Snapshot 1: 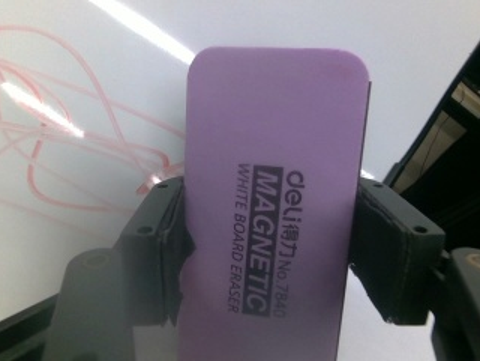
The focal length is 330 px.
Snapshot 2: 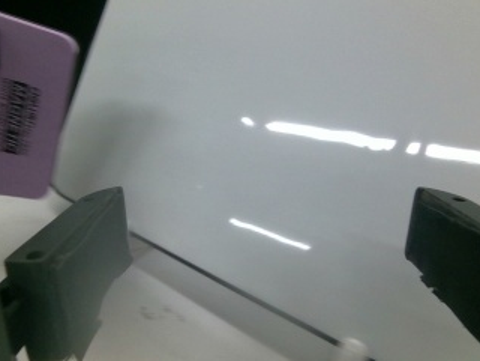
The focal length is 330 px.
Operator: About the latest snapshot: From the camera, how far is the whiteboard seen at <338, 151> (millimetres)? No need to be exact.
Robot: Approximately 174 mm.
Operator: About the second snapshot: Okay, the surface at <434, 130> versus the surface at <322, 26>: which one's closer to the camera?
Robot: The surface at <434, 130>, it seems.
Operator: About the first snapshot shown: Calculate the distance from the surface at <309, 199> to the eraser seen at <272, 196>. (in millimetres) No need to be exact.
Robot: About 9 mm.
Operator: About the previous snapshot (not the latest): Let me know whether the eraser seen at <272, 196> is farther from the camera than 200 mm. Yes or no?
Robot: No.
